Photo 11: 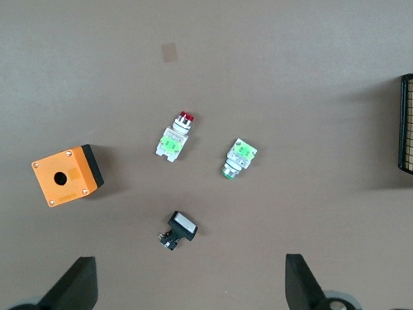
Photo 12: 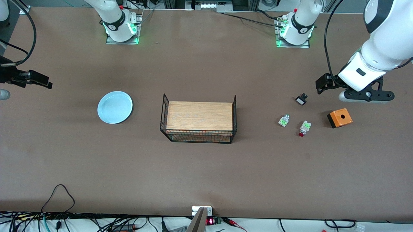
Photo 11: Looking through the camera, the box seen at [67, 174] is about 51 cm away.
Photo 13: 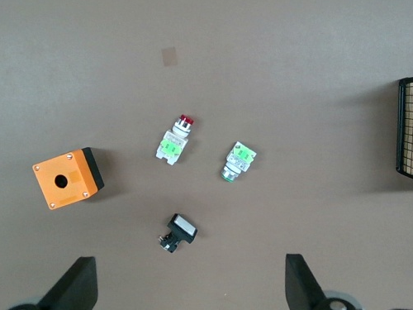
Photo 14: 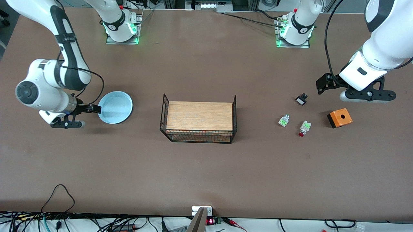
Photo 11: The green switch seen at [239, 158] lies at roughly 52 cm from the camera.
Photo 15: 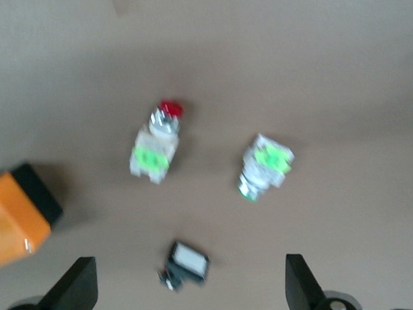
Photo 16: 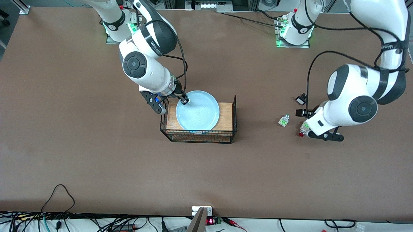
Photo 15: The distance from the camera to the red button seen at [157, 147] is 31 cm.
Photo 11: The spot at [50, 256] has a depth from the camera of 61 cm.
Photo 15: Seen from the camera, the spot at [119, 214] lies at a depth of 38 cm.
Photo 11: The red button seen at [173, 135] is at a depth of 52 cm.
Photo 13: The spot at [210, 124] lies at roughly 55 cm from the camera.
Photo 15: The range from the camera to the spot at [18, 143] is 35 cm.
